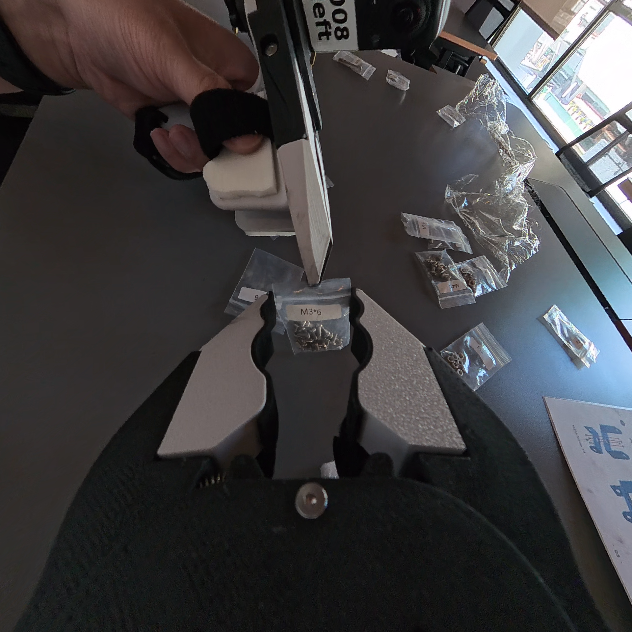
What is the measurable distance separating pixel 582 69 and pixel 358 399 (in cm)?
472.9

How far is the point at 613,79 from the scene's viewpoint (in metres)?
2.602

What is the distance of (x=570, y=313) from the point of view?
11.94 inches

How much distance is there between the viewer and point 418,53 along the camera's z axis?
6.832 feet

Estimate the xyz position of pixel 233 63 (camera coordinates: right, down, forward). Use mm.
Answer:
(-45, -136, 143)

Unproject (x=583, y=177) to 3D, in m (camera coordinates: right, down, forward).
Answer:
(1.903, -0.986, 1.889)

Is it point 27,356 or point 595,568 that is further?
point 595,568

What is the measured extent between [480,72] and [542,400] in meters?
4.457

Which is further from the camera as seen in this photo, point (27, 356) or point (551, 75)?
point (551, 75)

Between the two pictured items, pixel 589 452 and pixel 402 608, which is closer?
pixel 402 608

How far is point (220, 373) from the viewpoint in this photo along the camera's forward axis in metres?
0.084

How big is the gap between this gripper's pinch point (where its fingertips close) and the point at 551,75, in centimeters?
481.0

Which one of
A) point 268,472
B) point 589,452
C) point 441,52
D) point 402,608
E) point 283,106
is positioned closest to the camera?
point 402,608

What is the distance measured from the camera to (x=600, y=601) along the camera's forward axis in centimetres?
17.0

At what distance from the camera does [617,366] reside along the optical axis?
28.7 cm

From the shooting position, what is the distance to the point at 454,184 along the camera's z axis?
0.318m

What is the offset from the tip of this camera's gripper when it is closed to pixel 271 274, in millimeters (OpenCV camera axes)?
(-32, -18, 47)

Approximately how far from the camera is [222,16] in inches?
13.62

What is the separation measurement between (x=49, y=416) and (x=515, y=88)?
518.9 cm

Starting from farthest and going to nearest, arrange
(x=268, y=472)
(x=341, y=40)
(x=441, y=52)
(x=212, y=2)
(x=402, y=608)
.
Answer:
(x=441, y=52) → (x=212, y=2) → (x=341, y=40) → (x=268, y=472) → (x=402, y=608)

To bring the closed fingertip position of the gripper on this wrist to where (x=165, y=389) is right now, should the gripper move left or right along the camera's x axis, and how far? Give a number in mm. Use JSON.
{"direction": "left", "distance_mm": 43}

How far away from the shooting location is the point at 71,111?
0.678 ft

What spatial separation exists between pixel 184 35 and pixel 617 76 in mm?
4433

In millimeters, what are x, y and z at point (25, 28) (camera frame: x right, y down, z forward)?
(-141, -139, 129)

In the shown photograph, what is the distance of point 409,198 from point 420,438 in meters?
0.298

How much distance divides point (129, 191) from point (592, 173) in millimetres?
2798

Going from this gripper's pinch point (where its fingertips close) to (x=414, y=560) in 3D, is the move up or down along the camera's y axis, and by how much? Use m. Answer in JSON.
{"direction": "down", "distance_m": 0.053}
